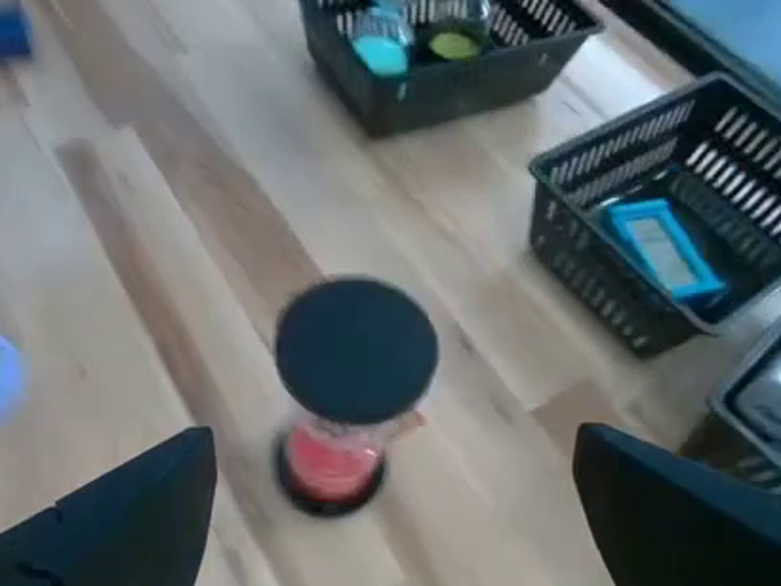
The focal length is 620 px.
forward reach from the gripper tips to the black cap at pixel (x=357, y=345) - 0.065m
